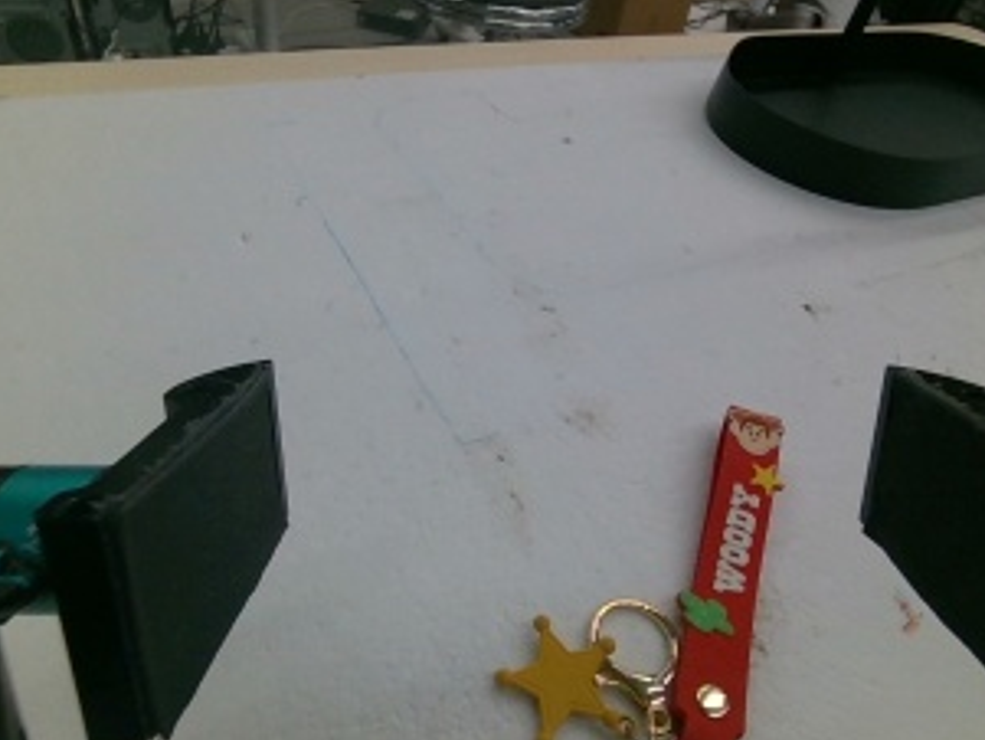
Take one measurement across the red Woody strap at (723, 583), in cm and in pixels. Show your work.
Physical span ≈ 1.7 cm
Endpoints: (694, 579), (759, 588)
Span in the image = √((759 − 694)² + (588 − 579)²) = 66 px
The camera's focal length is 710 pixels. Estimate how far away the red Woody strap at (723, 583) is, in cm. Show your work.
Distance = focal length × physical span / span in the image = 710 × 1.7 / 66 = 18.3 cm
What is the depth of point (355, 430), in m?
0.21
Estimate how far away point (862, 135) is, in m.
0.44
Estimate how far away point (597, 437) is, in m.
0.23
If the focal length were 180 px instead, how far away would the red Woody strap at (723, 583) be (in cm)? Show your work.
Distance = focal length × physical span / span in the image = 180 × 1.7 / 66 = 4.6 cm
